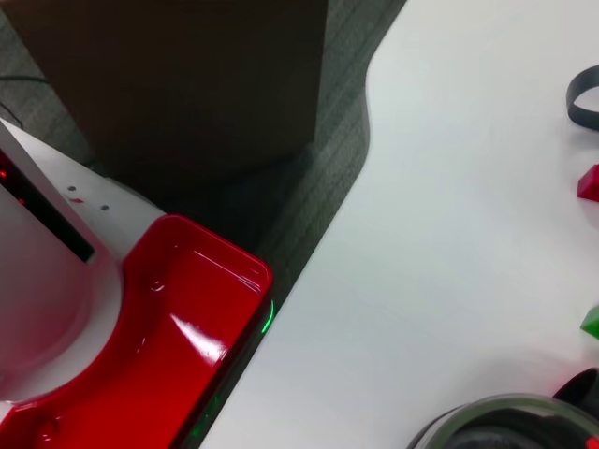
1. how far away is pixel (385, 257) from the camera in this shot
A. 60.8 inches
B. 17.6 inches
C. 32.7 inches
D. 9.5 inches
D
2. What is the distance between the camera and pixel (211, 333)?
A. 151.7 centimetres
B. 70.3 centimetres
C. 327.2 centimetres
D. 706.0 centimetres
B
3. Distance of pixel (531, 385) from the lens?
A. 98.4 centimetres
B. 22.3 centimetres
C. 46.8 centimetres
B
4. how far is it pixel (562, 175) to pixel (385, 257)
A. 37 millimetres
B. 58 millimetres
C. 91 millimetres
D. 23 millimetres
C
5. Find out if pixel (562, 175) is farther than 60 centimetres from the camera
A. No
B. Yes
A
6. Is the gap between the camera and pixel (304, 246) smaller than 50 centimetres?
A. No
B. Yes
A
